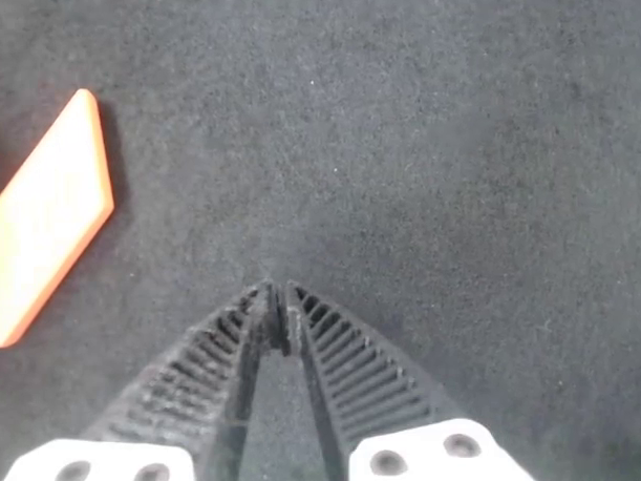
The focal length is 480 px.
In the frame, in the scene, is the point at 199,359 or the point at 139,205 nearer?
the point at 199,359

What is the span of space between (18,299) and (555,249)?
156 mm

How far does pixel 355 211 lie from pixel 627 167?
85 mm

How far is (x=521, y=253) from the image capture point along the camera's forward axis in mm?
145

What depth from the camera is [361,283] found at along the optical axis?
142 millimetres

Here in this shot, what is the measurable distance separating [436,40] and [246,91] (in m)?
0.061

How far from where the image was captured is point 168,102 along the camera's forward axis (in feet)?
0.466

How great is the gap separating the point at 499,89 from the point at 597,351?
3.31 inches

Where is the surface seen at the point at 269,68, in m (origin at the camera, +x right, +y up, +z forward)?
(-0.016, 0.052, 0.144)

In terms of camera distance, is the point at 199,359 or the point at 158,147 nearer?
the point at 199,359

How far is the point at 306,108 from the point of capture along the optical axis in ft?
0.471

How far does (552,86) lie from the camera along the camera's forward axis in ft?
0.483

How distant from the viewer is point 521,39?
14.7 cm

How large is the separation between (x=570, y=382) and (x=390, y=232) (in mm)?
69

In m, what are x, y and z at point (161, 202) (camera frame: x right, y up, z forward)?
(-0.047, 0.011, 0.141)

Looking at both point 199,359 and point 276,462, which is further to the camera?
point 276,462

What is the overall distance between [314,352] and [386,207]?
5.7cm

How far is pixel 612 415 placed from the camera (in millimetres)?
144

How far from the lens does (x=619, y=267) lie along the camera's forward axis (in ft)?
0.479

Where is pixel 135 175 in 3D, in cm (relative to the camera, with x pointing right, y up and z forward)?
(-5.5, 1.9, 14.1)

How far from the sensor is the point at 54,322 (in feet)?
0.453
